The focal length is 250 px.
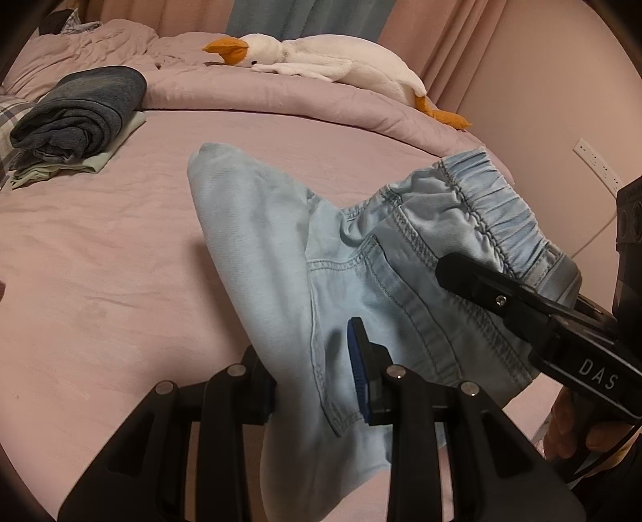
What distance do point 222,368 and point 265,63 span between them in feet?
2.478

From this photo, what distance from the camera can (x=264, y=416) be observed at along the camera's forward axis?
2.54 inches

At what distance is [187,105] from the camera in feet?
1.163

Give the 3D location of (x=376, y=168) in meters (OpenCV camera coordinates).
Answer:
(0.096, -0.164, 0.400)

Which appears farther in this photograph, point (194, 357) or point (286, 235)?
point (194, 357)

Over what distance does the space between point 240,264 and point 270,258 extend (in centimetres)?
1.3

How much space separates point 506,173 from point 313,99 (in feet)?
2.513

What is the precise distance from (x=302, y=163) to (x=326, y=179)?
4.5 cm

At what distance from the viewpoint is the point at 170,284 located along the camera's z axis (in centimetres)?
17.1

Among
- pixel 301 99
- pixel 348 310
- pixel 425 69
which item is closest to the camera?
pixel 348 310

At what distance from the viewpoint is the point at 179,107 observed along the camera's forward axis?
1.157 feet

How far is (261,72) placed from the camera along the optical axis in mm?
423

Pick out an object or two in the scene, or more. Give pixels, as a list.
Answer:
- bed (100, 261)

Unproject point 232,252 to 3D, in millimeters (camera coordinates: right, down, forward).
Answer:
(-36, -4, 97)

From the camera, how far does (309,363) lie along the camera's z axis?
3.75 inches

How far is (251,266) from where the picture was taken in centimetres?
9.6

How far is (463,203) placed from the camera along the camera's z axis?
113 millimetres

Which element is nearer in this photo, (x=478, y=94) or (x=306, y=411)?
(x=306, y=411)
